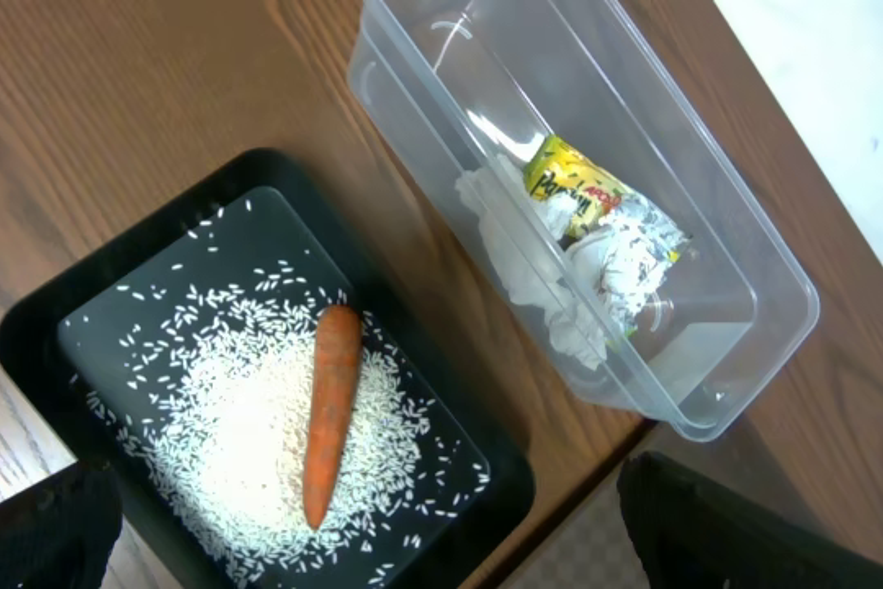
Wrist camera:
Input: How far ahead of the fingertips is the carrot near (329, 409), measured along the gripper's pointing direction?
(a) 17.9 cm (b) 10.0 cm
Output: (a)
Input: Which direction, left or right, aligns the end effector with the carrot near (329, 409)?
(a) left (b) right
Output: (a)
Input: right shift needed to reach the wrapper near (576, 170)?
(a) Yes (b) No
Output: (a)
Input: How far ahead, along the approach direction, is the wrapper near (576, 170) from the gripper fingers?
(a) 28.5 cm (b) 14.8 cm (c) 7.7 cm
Output: (a)
Input: fingertips—the black tray near (36, 328) distance?
(a) 53.4 cm (b) 27.2 cm
Output: (b)
